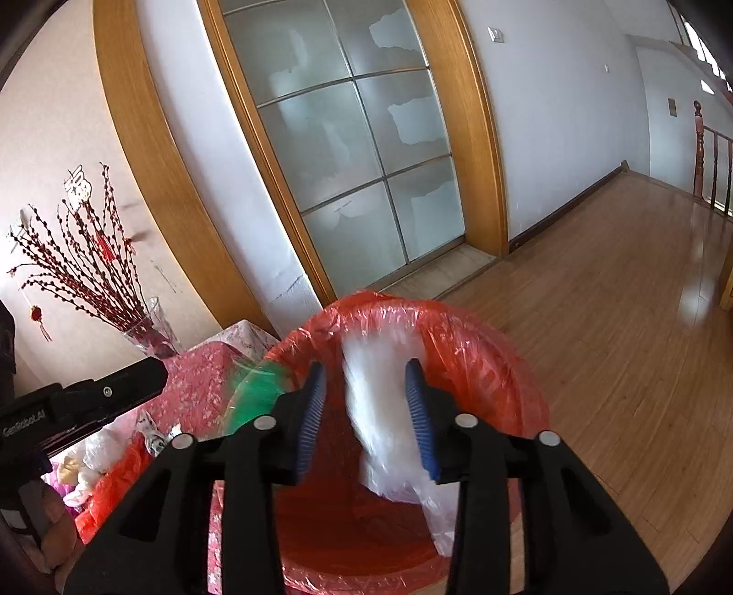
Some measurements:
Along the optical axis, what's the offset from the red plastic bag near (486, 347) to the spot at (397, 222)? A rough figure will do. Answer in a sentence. The gap is 117 centimeters.
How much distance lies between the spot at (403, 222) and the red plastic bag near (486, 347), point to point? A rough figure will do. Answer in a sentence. I get 126 centimeters.
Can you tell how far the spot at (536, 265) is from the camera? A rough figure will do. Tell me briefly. About 130 centimeters from the camera.
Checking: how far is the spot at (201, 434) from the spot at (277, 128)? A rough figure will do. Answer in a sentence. That's roughly 110 centimeters.
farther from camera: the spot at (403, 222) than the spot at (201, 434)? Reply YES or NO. YES
